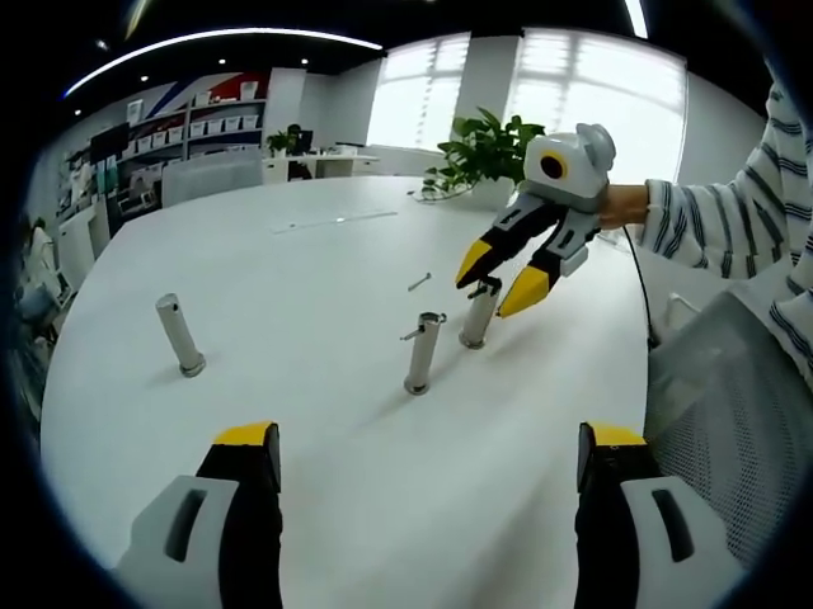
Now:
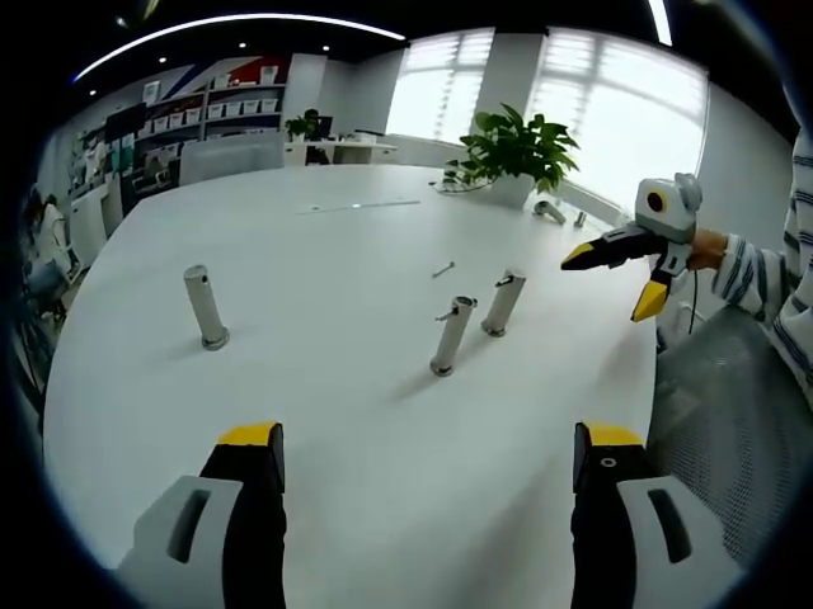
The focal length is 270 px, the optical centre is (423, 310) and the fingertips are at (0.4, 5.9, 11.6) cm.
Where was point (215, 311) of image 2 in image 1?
[189, 338]
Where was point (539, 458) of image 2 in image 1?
[524, 473]
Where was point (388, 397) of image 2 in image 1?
[361, 419]
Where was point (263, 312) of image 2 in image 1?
[238, 336]
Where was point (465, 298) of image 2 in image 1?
[431, 314]
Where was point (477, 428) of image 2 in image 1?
[455, 446]
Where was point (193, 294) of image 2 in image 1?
[166, 323]
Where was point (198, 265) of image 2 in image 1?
[170, 294]
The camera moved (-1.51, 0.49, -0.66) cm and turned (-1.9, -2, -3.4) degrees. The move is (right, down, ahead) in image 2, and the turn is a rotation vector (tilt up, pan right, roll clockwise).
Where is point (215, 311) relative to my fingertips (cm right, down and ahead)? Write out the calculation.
Same point in image 1: (189, 338)
Lens distortion: too large to triangulate
Depth: about 16.0 cm
Right of the camera: about -15.8 cm
Down from the camera: about 0.0 cm
Offset = (right, down, depth) - fingertips = (-15.8, 0.0, 16.0) - (0.4, 5.9, 11.6) = (-16.2, -5.9, 4.4) cm
If I closed now, would that point be between the fingertips? no
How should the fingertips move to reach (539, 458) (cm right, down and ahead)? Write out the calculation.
Same point in image 1: (524, 473)
Lens distortion: too large to triangulate
Depth: about 15.1 cm
Right of the camera: about 7.9 cm
Down from the camera: about 10.0 cm
Offset = (right, down, depth) - fingertips = (7.9, 10.0, 15.1) - (0.4, 5.9, 11.6) = (7.5, 4.1, 3.5) cm
If I closed now, would that point be between the fingertips? no
